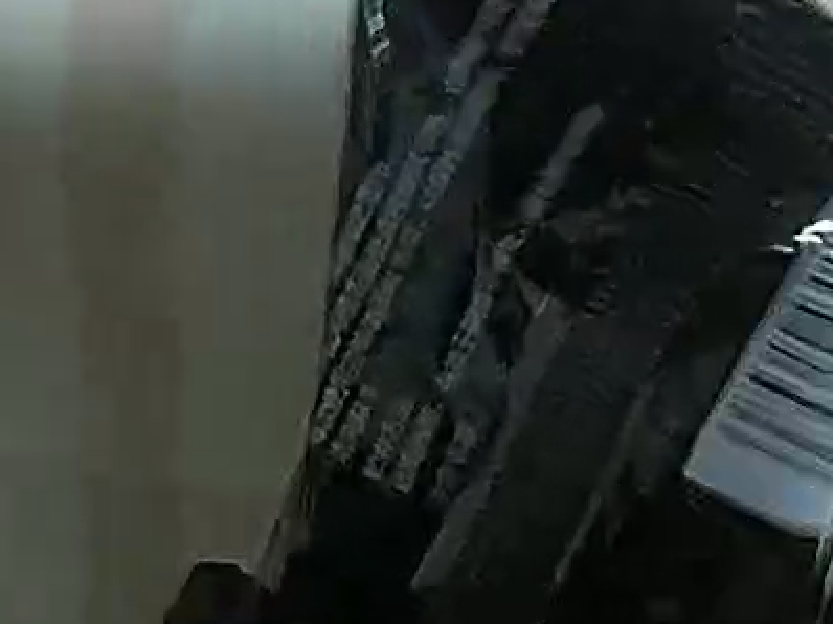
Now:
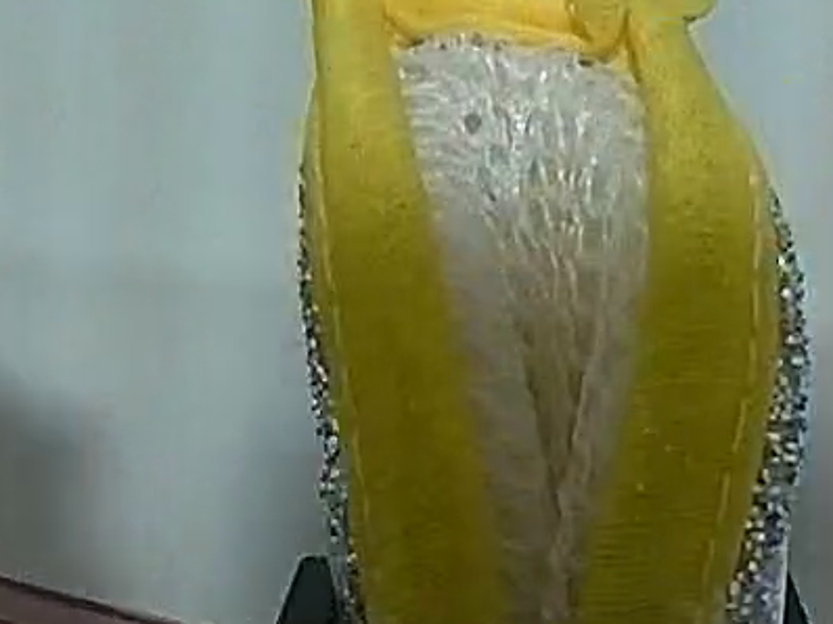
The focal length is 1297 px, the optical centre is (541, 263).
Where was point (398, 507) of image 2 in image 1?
moved
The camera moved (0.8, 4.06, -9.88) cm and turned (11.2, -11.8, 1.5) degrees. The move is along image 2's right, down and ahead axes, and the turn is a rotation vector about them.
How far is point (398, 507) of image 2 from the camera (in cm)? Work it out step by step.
Match in image 1: it moved, so can't triangulate
Estimated depth ≈ 8.4 cm
